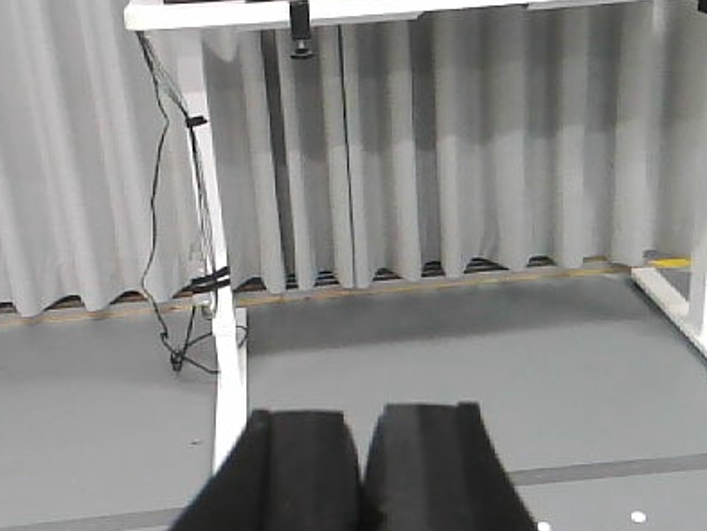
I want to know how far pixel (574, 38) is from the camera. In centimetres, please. Approximately 208.0 cm.
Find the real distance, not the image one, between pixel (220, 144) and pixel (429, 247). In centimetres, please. I get 59.8 cm.
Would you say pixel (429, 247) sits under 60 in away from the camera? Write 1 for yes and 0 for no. 0
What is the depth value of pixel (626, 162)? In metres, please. About 2.222 m from the camera.
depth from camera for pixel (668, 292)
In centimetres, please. It's roughly 215.6 cm from the lens.
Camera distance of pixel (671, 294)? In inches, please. I'd say 84.4 in.
